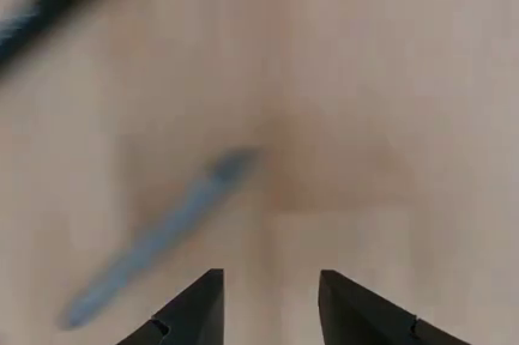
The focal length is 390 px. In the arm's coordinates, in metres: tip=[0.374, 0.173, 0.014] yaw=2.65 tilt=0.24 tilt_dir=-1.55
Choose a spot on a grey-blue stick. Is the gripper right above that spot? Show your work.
Grey-blue stick: at (216, 183)
Where the gripper would land: (279, 264)
Error right in the image ≈ -0.020 m
Error up in the image ≈ 0.027 m
Image right, in the arm's axes = (cos(yaw), sin(yaw)) = (cos(2.65), sin(2.65)) = (-0.882, 0.472)
Image up, in the arm's axes = (-sin(yaw), cos(yaw)) = (-0.472, -0.882)
Move = error right × image right + error up × image up = -0.020 × (-0.882, 0.472) + 0.027 × (-0.472, -0.882) = (0.005, -0.033) m
Target = tip + move = (0.374, 0.173) + (0.005, -0.033) = (0.379, 0.140) m
Distance to move = √(0.005² + (-0.033)²) = 0.033 m
Lined up (within 0.02 m)? 0.033 ≥ 0.02, so no
